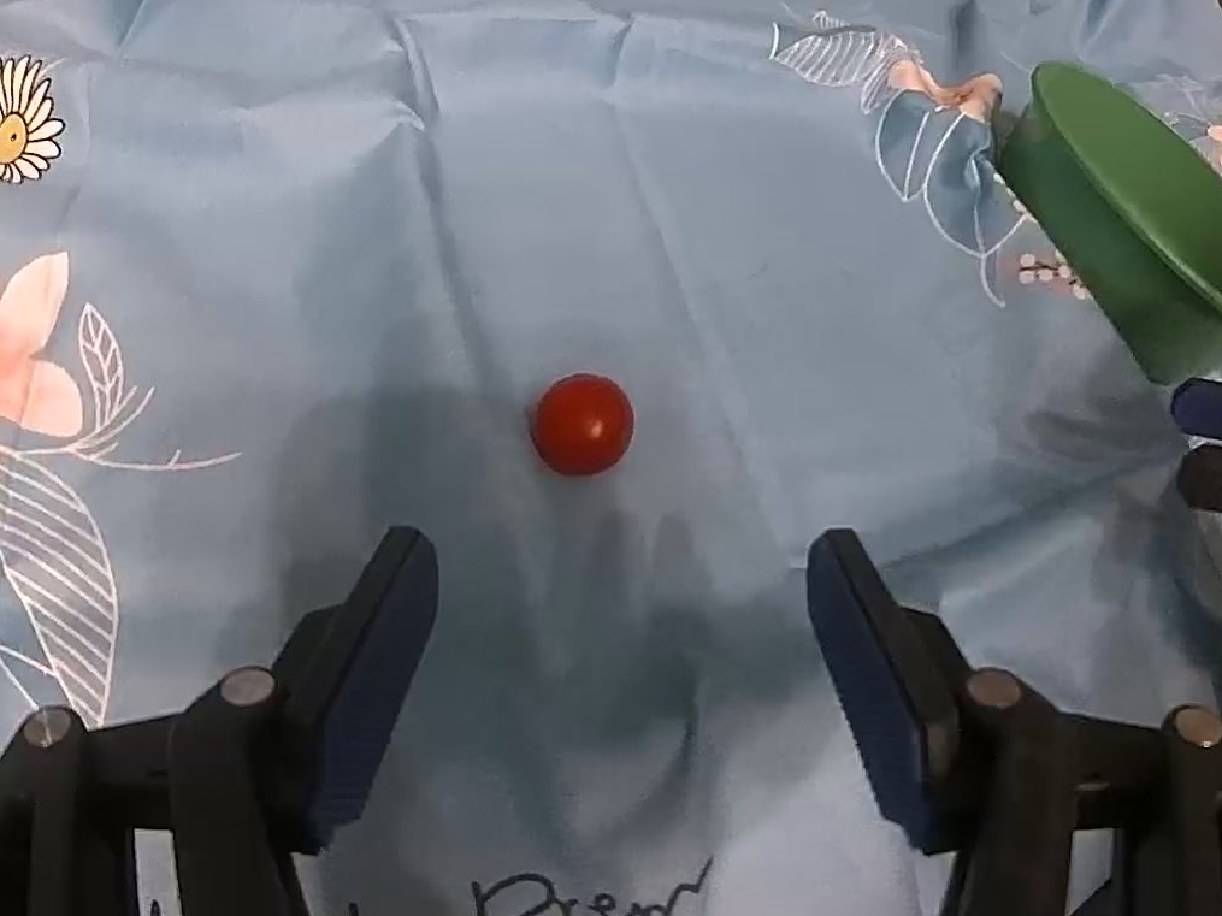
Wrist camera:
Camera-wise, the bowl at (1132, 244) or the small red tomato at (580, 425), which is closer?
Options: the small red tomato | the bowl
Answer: the small red tomato
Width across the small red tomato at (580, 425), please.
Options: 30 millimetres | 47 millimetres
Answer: 30 millimetres
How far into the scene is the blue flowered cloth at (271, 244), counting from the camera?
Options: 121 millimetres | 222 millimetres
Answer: 222 millimetres
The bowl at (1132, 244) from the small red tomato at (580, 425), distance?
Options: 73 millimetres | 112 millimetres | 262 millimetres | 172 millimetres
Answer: 262 millimetres
